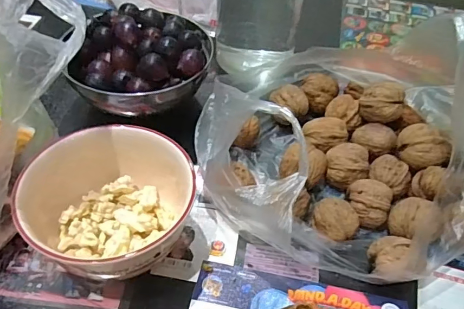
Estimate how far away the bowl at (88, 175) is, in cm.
30.5
